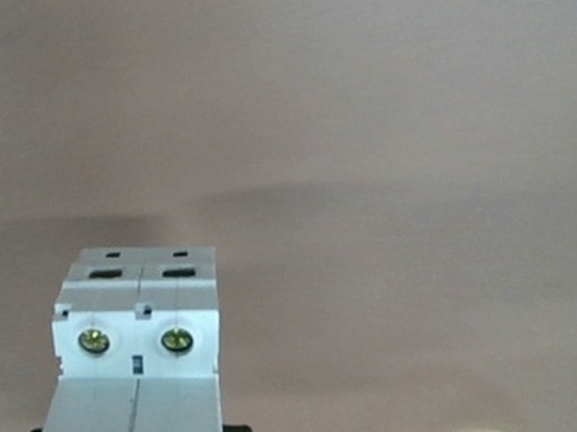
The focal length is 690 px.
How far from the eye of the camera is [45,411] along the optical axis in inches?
9.76

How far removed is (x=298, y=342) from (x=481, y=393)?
0.071m

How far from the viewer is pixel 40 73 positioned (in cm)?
20.2

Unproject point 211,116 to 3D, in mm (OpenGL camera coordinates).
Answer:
(-24, 31, -213)

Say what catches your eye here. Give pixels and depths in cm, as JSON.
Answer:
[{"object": "breaker", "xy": [139, 370], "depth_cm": 14.9}]

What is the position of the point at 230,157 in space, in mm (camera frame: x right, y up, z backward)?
(-19, 19, -219)

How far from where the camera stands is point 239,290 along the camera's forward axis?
23.7 centimetres

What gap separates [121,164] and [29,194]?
0.107ft

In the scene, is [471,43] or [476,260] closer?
[471,43]

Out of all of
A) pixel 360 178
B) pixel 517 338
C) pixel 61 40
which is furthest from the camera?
pixel 517 338

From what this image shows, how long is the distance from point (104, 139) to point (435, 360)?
0.140m

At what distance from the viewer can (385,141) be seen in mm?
222

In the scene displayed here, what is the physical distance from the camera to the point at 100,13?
198 millimetres

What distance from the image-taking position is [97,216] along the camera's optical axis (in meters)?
0.221

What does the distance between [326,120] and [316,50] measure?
0.071 ft

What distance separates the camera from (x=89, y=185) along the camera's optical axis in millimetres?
217

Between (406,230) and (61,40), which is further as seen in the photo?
(406,230)

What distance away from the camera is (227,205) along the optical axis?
22.5 cm
